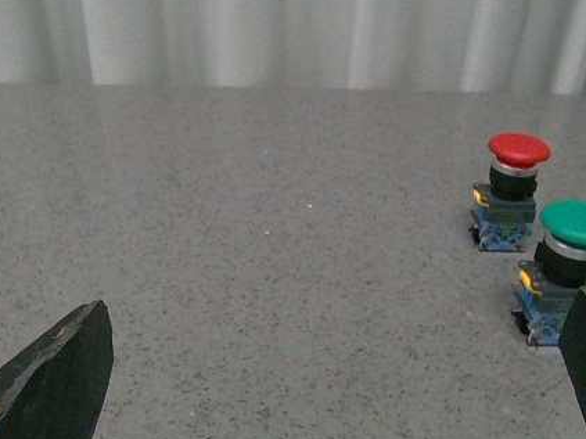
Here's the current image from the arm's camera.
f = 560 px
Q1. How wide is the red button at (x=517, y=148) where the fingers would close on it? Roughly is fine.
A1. 3 centimeters or so.

